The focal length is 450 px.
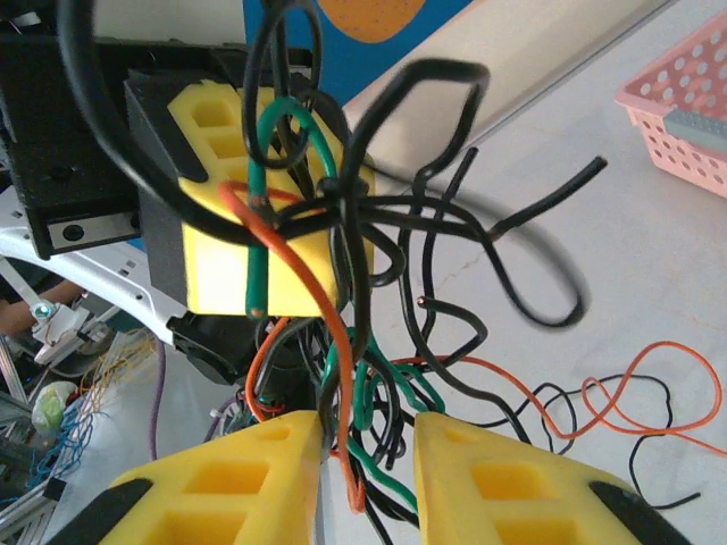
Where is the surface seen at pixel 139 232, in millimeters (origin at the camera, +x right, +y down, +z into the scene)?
(-75, -14, 150)

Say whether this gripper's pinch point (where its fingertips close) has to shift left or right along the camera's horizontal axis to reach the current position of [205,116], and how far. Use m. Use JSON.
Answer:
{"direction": "left", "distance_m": 0.040}

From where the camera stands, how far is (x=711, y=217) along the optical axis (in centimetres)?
32.3

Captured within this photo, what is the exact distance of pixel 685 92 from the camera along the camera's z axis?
1.165 feet

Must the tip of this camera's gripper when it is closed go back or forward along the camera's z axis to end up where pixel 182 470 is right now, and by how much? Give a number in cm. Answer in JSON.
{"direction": "back", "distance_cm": 2.7}

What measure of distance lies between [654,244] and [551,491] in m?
0.34

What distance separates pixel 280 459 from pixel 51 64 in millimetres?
108

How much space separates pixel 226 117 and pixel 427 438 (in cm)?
8.9

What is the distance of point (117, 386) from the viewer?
834 millimetres

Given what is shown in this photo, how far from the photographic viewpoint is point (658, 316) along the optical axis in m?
0.30

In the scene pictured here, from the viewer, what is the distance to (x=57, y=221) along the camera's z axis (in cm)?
13.3

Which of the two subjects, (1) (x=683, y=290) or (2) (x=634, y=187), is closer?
(1) (x=683, y=290)

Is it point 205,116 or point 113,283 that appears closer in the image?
point 205,116

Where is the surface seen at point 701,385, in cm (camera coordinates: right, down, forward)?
(19.9, 6.6, 25.9)

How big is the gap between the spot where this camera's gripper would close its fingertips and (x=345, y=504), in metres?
0.30

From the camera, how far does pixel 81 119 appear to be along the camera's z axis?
4.61 inches

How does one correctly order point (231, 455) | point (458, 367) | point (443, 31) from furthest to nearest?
1. point (443, 31)
2. point (458, 367)
3. point (231, 455)

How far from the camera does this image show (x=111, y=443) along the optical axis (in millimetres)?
696

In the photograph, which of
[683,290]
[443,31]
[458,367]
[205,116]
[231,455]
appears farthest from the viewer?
[443,31]

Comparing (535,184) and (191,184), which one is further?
(535,184)

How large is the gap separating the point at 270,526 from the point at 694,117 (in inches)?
13.58

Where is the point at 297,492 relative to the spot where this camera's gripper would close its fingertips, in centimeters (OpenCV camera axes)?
(-1.1, -0.1, -2.8)

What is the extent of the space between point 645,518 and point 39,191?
0.15m

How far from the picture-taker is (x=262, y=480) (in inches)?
2.81

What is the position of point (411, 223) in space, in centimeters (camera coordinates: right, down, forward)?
(0.9, -0.9, 8.4)

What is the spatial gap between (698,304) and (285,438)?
0.32 m

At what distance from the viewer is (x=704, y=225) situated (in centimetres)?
32.2
